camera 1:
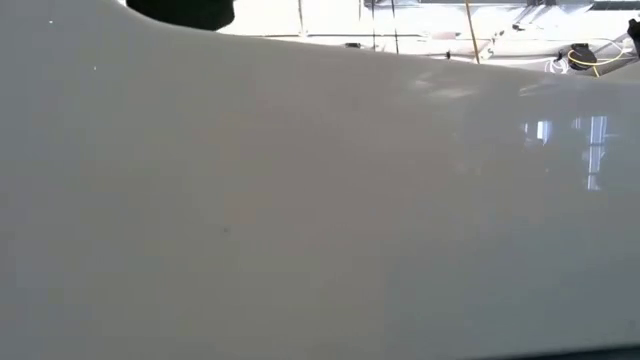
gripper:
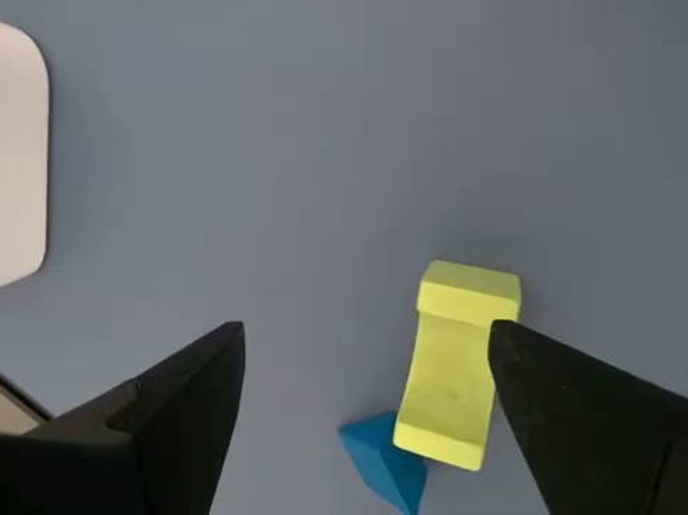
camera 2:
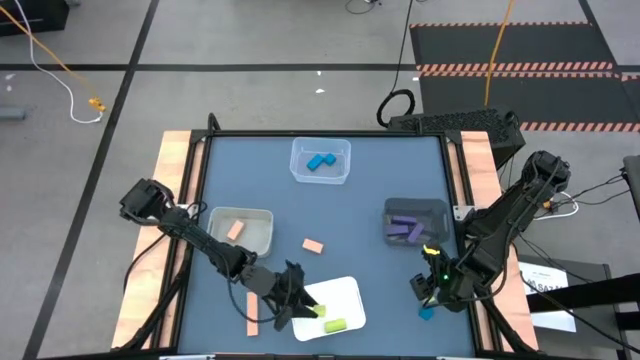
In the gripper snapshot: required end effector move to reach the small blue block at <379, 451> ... 1 centimeter right, then 7 centimeters down, then 4 centimeters forward
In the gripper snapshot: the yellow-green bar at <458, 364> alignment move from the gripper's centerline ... 4 centimeters right, then 3 centimeters down
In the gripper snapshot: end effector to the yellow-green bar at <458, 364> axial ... 4 centimeters
